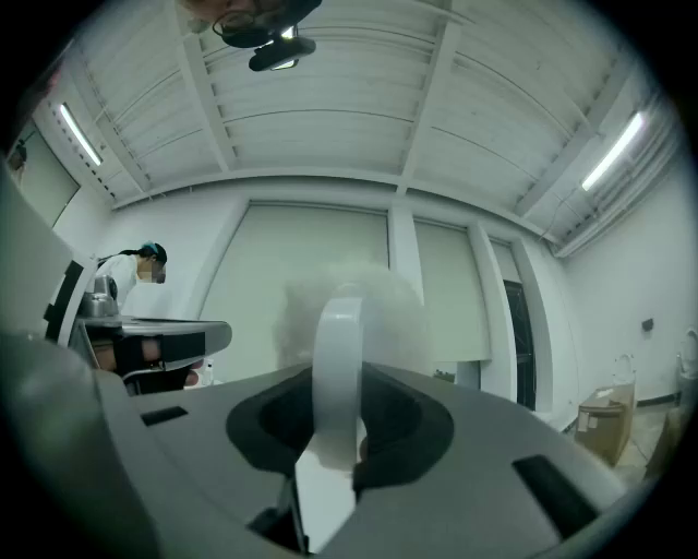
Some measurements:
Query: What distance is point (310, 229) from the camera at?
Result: roughly 157.9 cm
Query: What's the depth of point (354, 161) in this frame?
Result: roughly 157.2 cm
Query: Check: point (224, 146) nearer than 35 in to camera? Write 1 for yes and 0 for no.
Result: 0
